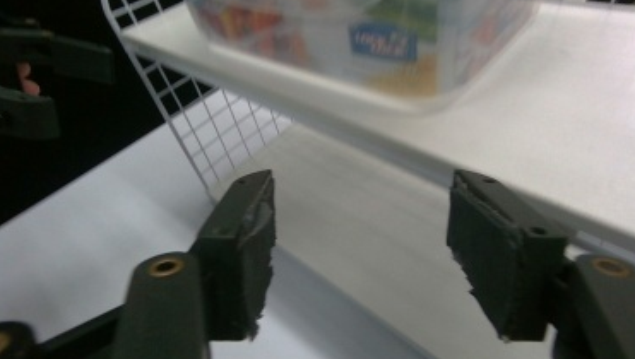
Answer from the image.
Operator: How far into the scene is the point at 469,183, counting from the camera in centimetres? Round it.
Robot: ~9cm
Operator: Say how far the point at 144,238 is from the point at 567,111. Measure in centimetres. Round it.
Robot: ~41cm
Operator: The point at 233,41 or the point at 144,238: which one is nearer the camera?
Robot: the point at 233,41
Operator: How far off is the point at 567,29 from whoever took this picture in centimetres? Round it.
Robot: ~18cm
